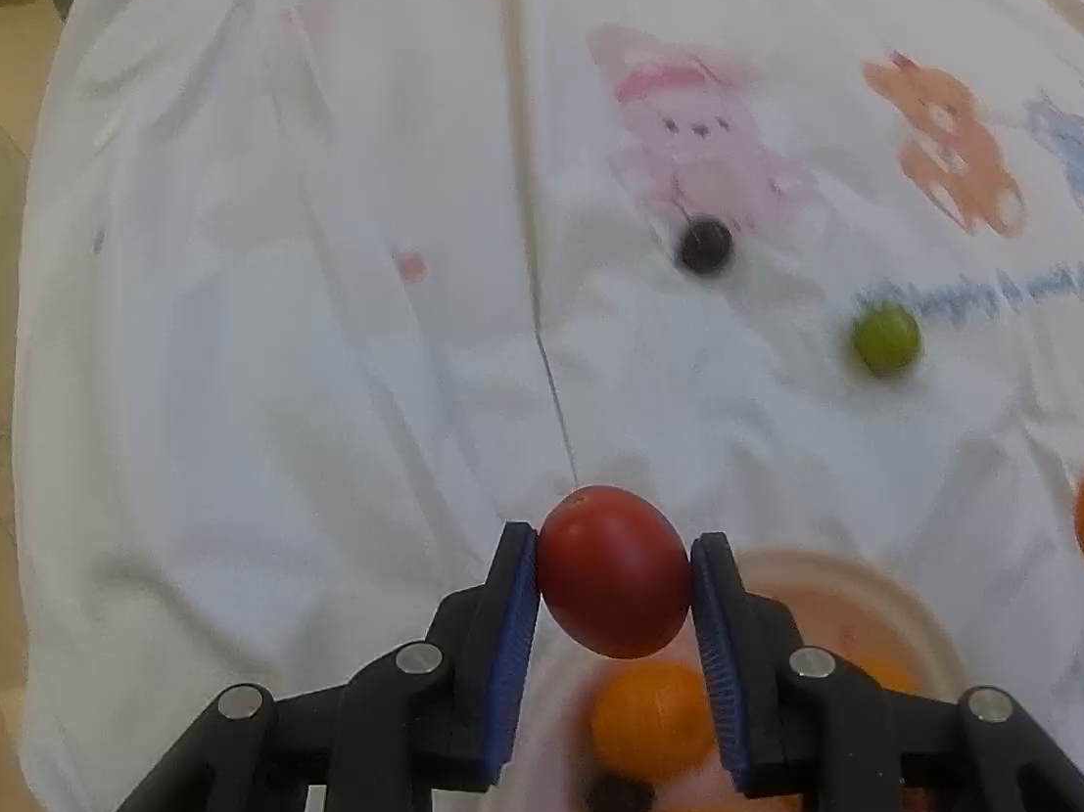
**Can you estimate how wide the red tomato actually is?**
3.6 centimetres

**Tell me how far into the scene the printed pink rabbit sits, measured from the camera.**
27.9 centimetres

